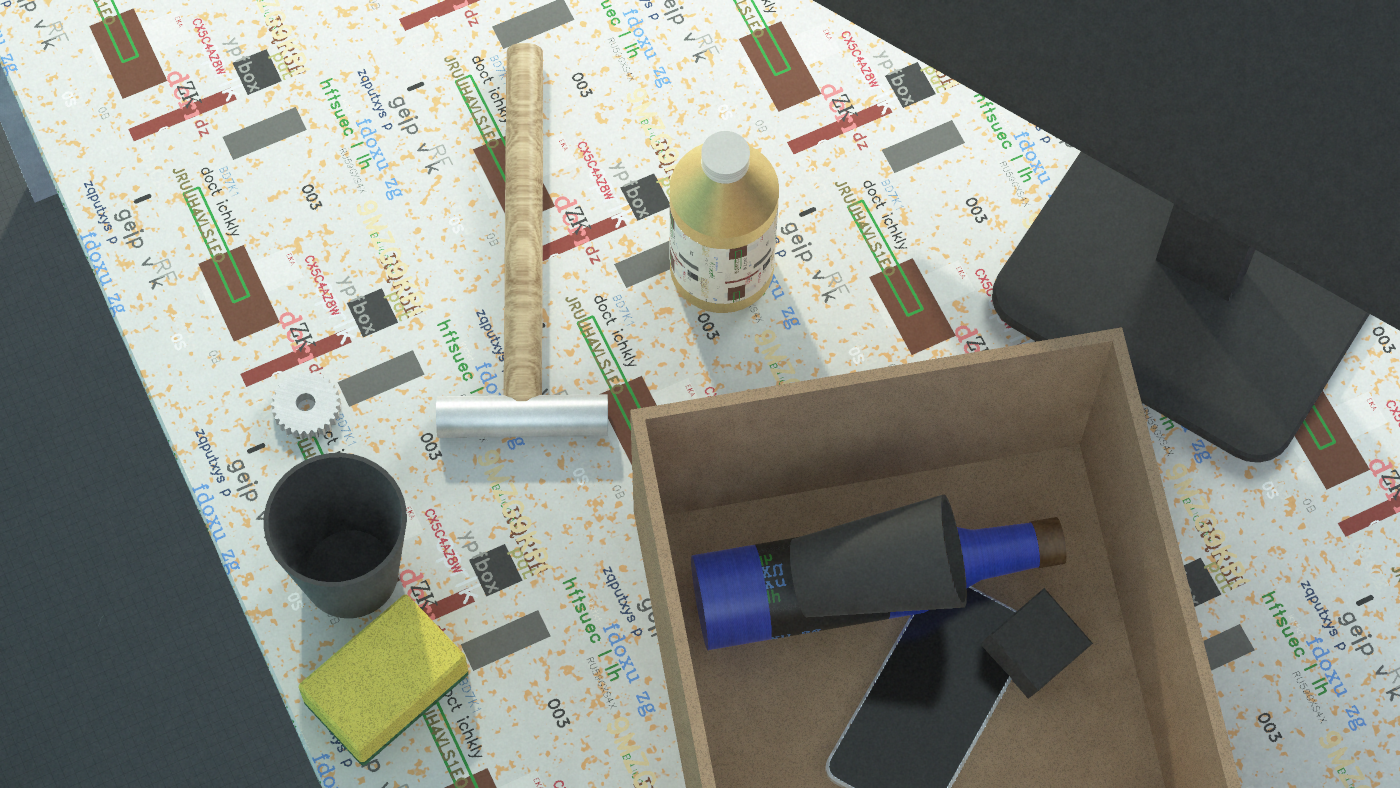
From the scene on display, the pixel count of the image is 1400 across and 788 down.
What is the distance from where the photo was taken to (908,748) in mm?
1956

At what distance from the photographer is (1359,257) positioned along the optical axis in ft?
6.270

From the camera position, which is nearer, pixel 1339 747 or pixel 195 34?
pixel 1339 747

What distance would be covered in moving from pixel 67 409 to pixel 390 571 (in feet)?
3.810

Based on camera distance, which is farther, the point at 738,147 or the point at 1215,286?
the point at 1215,286

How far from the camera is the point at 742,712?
6.473 feet

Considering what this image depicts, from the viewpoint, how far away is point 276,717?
2901mm

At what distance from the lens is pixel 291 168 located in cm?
212.2

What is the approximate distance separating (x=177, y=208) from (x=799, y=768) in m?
0.565

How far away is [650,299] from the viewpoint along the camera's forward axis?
2.086 metres

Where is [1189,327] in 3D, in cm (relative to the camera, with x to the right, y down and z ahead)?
(32.1, -4.4, 207.0)

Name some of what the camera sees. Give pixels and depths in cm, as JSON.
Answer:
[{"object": "cup", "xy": [882, 563], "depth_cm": 187.7}, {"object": "sponge", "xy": [384, 679], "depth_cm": 194.6}]

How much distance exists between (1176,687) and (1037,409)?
0.672 ft

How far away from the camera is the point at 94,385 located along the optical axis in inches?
119.23

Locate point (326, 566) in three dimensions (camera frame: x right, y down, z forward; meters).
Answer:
(-0.238, 0.110, 2.007)

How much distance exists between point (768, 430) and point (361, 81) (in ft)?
1.394

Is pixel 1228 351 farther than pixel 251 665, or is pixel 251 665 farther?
pixel 251 665

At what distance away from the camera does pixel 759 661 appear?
1986 millimetres
